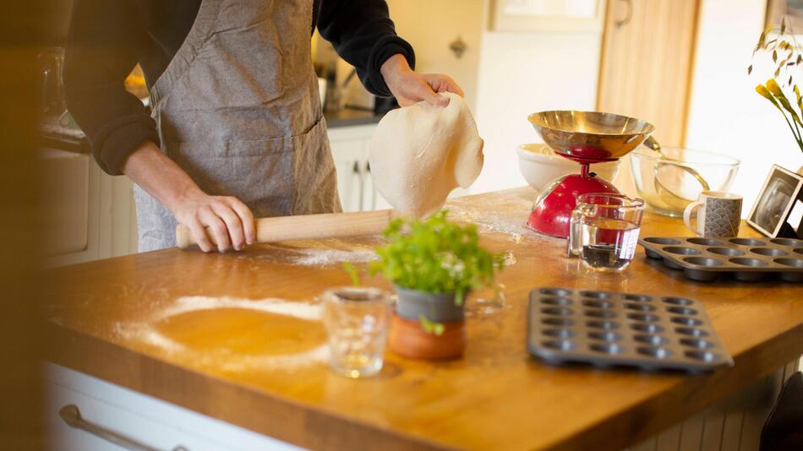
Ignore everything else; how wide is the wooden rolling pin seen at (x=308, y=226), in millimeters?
44 mm
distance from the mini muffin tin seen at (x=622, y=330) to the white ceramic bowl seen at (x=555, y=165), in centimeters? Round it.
98 cm
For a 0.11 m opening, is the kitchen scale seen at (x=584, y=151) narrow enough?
Nope
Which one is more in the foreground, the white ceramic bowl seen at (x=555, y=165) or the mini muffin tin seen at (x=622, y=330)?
The mini muffin tin
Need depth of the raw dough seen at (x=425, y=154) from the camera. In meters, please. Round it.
2.49 m
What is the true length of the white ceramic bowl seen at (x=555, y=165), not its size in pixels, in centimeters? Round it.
23 cm
